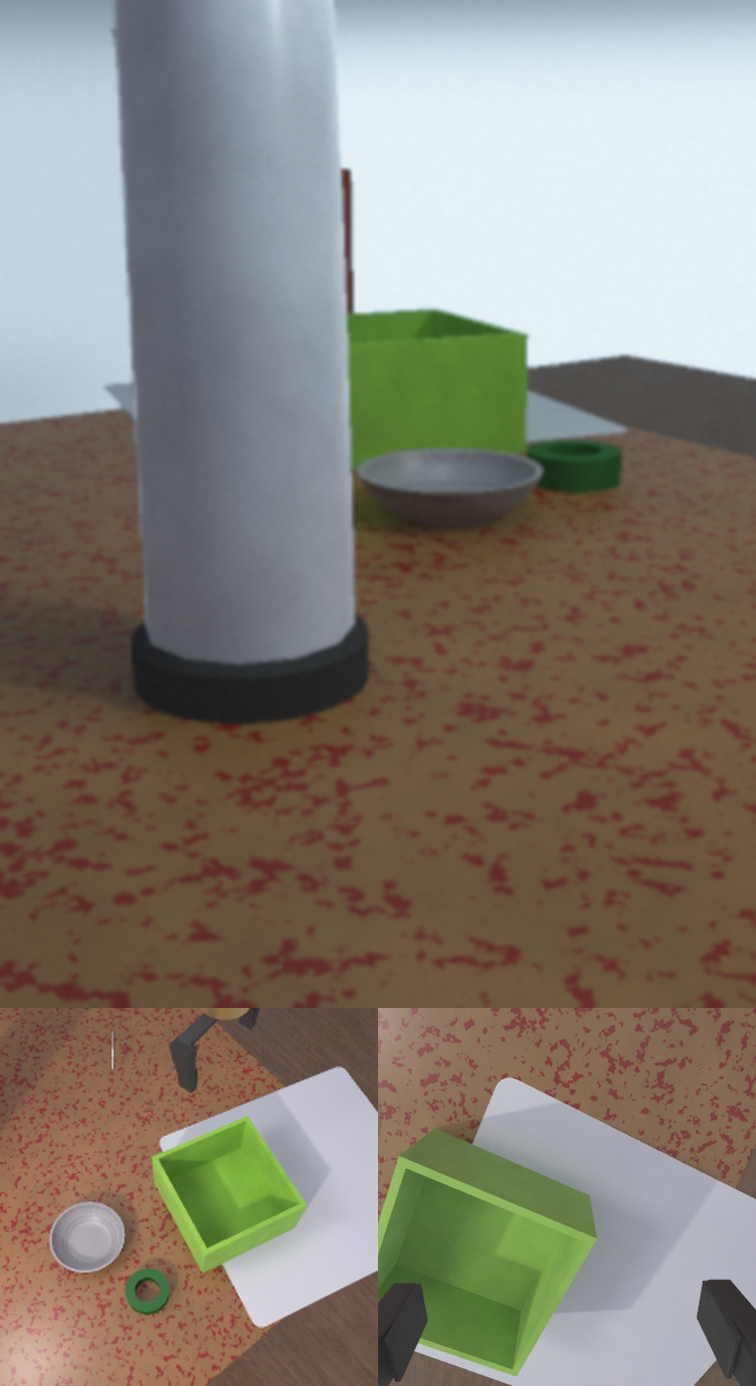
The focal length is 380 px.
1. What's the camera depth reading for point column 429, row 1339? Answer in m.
0.308 m.
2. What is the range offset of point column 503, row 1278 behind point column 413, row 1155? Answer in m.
0.118 m.
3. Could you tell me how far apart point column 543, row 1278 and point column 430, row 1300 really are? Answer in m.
0.105 m.
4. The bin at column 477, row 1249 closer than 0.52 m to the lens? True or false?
True.
